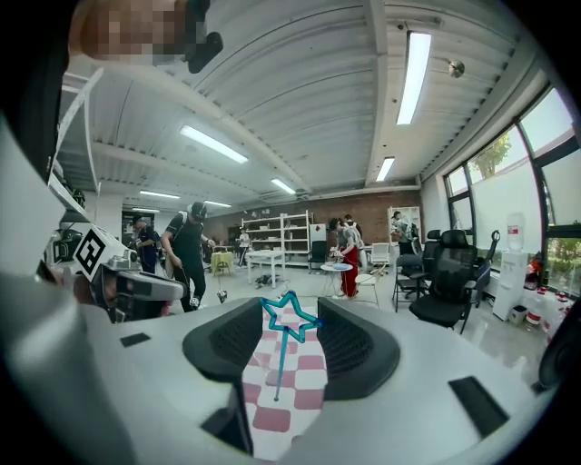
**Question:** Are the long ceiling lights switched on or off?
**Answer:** Switched on.

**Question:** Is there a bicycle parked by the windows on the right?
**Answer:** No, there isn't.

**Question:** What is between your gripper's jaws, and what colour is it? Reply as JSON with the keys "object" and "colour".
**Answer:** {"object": "star-shaped wand", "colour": "teal blue"}

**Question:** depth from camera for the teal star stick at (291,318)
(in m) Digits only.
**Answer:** 0.63

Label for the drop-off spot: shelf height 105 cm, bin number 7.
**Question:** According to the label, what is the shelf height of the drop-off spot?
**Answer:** The label gives a shelf height of 105 cm.

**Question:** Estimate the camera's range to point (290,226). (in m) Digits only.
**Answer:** 5.08

